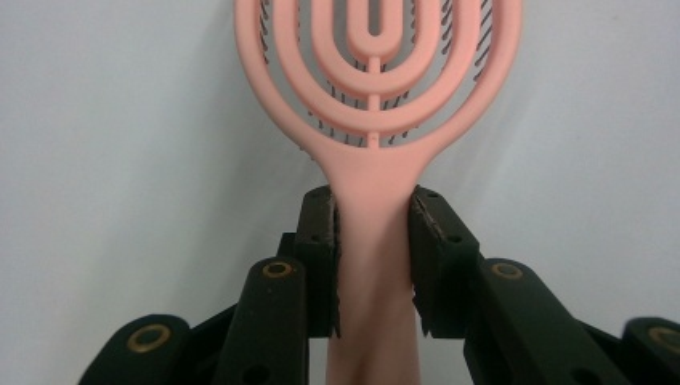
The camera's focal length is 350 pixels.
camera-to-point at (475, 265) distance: 6.8cm
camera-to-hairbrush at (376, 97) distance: 8.2cm
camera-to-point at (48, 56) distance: 17.2cm
